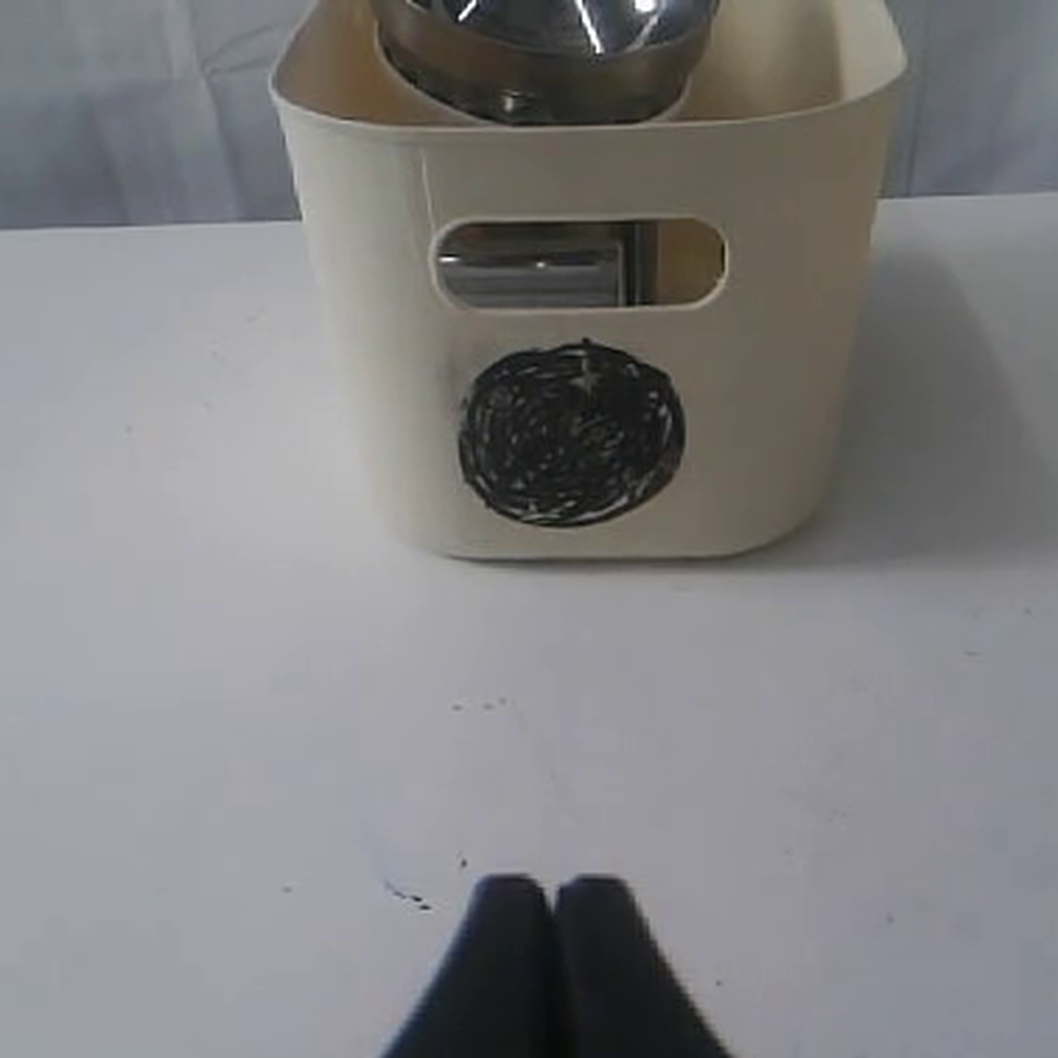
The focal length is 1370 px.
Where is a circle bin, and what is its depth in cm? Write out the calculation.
Position in the image: (653, 421)
Opposite edges: (317, 279), (863, 279)
Size in pixels = 863 - 317 = 546 px
Real size ≈ 15.7 cm
Distance from the camera = focal length * real size / size in pixels = 1370 * 15.7 / 546 = 39.4 cm
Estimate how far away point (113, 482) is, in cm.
49.8
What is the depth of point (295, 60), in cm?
41.3
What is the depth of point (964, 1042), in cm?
29.1
